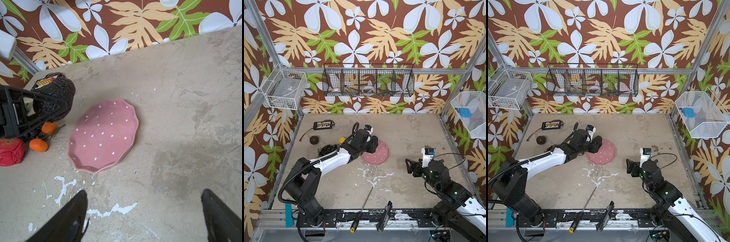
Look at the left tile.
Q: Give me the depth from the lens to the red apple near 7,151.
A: 42.6 centimeters
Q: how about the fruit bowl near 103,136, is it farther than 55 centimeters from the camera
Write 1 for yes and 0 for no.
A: 0
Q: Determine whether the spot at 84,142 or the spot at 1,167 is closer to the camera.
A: the spot at 84,142
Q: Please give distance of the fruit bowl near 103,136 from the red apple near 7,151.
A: 26.9 centimeters
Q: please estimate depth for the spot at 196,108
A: 29.6 centimeters
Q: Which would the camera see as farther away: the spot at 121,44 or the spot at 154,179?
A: the spot at 121,44
